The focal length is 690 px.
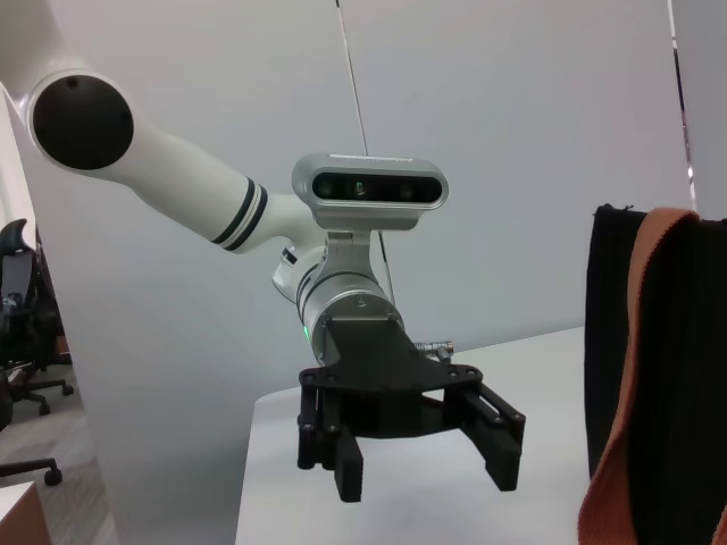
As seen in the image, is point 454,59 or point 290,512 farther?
point 454,59

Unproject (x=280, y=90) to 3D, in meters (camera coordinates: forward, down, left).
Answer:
(0.833, -0.222, 0.110)

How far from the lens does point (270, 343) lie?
859 millimetres

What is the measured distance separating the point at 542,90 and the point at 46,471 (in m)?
2.698

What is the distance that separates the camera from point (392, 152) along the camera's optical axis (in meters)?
0.859

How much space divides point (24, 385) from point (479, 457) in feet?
13.264

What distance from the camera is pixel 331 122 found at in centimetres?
84.5

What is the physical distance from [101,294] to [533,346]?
52.3 centimetres

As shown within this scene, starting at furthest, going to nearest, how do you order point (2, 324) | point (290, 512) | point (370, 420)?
point (2, 324)
point (290, 512)
point (370, 420)

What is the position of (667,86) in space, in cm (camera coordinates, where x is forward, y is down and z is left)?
(89.2, -24.1, -38.0)

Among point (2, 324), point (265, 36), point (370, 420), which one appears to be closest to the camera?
point (370, 420)

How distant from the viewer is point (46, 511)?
2.459m

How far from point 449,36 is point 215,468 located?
0.610 meters

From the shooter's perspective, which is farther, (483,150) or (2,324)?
(2,324)

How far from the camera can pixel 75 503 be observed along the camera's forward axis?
2.483 m

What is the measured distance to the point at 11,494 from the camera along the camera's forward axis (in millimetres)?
1280

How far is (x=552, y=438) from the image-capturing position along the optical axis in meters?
0.567

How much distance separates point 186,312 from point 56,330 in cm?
356.6

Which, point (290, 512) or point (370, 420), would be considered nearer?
point (370, 420)

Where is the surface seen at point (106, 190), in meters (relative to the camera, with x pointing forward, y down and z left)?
(0.817, -0.099, 0.313)

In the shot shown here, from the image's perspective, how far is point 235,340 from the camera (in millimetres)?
853

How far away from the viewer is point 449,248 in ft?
2.896

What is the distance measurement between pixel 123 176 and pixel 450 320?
20.47 inches
